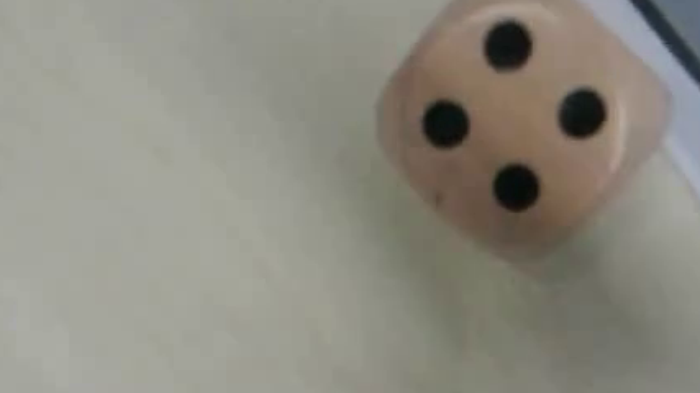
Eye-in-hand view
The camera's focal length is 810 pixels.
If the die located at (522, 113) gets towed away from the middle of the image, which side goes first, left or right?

right

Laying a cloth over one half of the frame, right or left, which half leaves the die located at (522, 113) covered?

right

